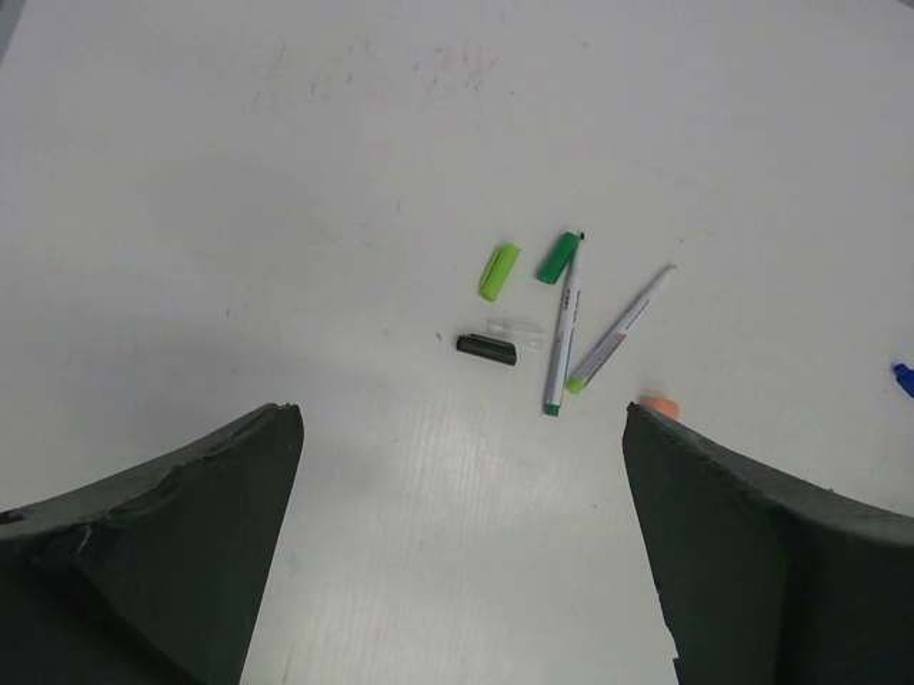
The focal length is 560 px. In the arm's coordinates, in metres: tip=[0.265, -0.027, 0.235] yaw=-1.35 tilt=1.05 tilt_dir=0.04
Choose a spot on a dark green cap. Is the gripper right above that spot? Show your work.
Dark green cap: pixel (550, 271)
Where the gripper would land: (362, 422)
Offset right in the image ~ 0.125 m
Offset up in the image ~ 0.105 m
Image right, in the arm's axes = (cos(yaw), sin(yaw)) = (cos(-1.35), sin(-1.35)) = (0.219, -0.976)
Image up, in the arm's axes = (-sin(yaw), cos(yaw)) = (0.976, 0.219)
Move = offset right * image right + offset up * image up = 0.125 * (0.219, -0.976) + 0.105 * (0.976, 0.219) = (0.130, -0.099) m
Target = tip + move = (0.265, -0.027) + (0.130, -0.099) = (0.395, -0.126) m
Length of the move = sqrt(0.130**2 + (-0.099)**2) = 0.163 m
Lined up (within 0.02 m)? 0.163 >= 0.02, so no
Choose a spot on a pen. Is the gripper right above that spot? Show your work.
Pen: pixel (614, 338)
Where the gripper would land: (362, 422)
Offset right in the image ~ 0.177 m
Offset up in the image ~ 0.061 m
Image right, in the arm's axes = (cos(yaw), sin(yaw)) = (cos(-1.35), sin(-1.35)) = (0.219, -0.976)
Image up, in the arm's axes = (-sin(yaw), cos(yaw)) = (0.976, 0.219)
Move = offset right * image right + offset up * image up = 0.177 * (0.219, -0.976) + 0.061 * (0.976, 0.219) = (0.098, -0.159) m
Target = tip + move = (0.265, -0.027) + (0.098, -0.159) = (0.363, -0.186) m
Length of the move = sqrt(0.098**2 + (-0.159)**2) = 0.187 m
Lined up (within 0.02 m)? 0.187 >= 0.02, so no
